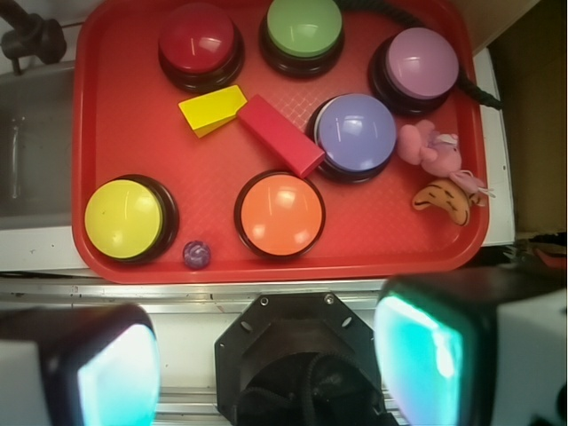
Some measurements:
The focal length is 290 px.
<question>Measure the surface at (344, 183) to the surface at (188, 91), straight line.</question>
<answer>180 mm</answer>
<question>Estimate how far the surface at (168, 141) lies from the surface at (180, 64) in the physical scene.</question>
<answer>73 mm</answer>
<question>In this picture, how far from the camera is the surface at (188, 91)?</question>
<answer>288 mm</answer>
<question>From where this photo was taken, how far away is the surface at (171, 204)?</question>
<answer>274 mm</answer>
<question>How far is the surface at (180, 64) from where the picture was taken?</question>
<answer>265 mm</answer>
